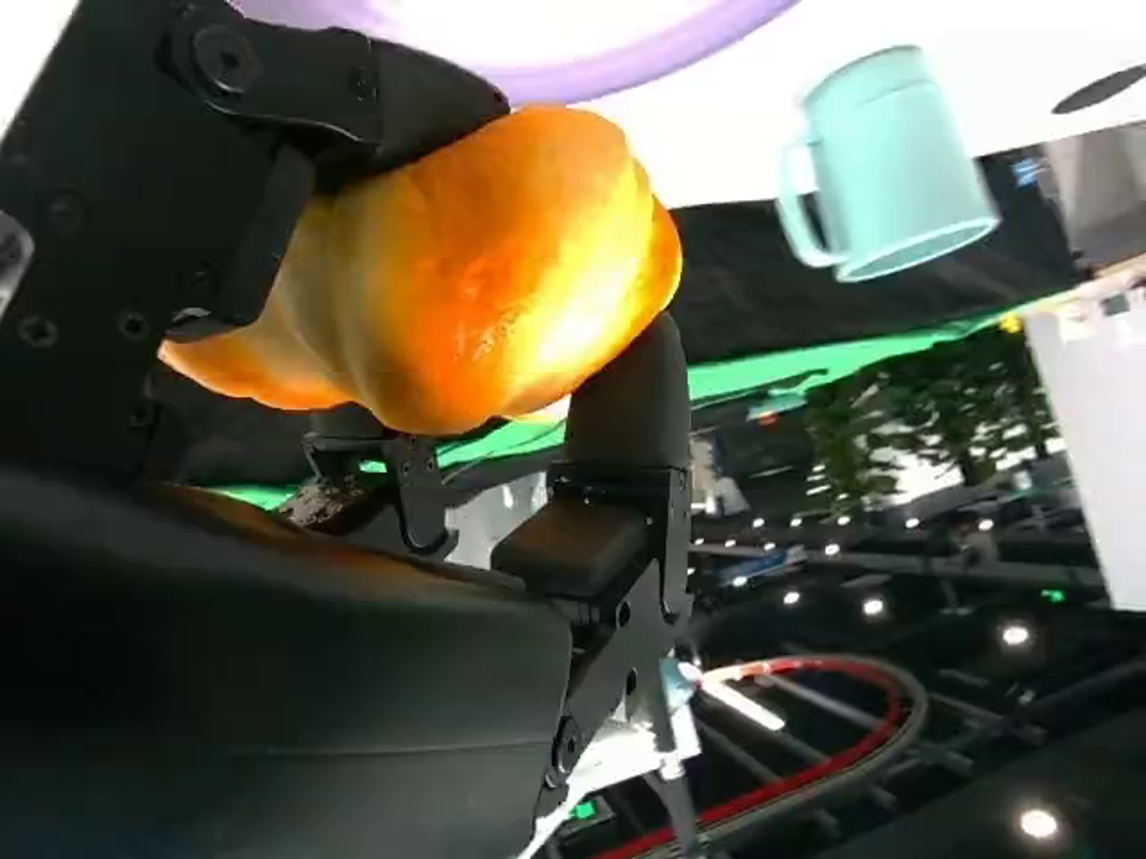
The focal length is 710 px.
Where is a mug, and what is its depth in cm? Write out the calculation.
Pixel: (887, 161)
Endpoints: (777, 215), (959, 131)
Apparent size = √((959 − 777)² + (215 − 131)²) = 200 px
Actual size ≈ 9.5 cm
Distance from the camera = focal length × actual size ÷ apparent size = 710 × 9.5 ÷ 200 = 33.7 cm
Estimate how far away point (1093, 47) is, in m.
0.40
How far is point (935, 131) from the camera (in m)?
0.34
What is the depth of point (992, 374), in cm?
360.8
